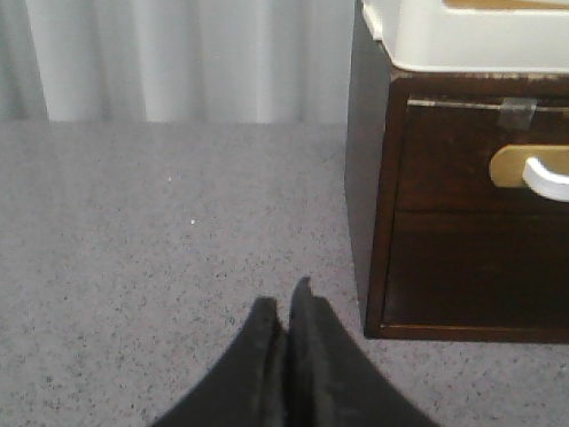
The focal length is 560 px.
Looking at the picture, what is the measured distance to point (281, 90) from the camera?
77.4cm

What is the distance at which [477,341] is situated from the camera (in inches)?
16.73

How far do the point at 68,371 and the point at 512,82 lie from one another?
1.153 ft

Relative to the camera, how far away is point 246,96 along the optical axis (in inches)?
30.69

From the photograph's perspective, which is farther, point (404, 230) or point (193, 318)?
point (193, 318)

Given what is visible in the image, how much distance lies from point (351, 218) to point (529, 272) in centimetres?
18.4

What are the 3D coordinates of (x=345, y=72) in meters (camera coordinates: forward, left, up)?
(0.759, -0.083, 0.190)

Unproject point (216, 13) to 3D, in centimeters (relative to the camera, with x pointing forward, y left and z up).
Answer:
(71.6, 8.6, 25.4)

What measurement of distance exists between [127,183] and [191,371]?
306 mm

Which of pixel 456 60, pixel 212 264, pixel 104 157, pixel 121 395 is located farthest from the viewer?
pixel 104 157

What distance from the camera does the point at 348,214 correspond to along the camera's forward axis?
560 millimetres

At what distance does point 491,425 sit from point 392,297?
0.336ft

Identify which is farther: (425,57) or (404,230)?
(404,230)

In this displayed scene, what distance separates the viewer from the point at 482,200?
1.183 ft

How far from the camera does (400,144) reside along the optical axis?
346mm

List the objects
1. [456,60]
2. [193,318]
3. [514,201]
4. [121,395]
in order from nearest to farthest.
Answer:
[456,60], [514,201], [121,395], [193,318]

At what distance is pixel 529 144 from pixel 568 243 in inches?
3.27

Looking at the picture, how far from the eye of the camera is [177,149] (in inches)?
28.69

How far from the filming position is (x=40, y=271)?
50.8 cm

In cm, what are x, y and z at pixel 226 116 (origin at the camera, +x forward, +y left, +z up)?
(79.7, 8.2, 13.7)

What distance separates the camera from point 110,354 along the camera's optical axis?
16.59 inches

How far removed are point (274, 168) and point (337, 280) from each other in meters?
0.23

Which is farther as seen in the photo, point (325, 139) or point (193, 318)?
point (325, 139)
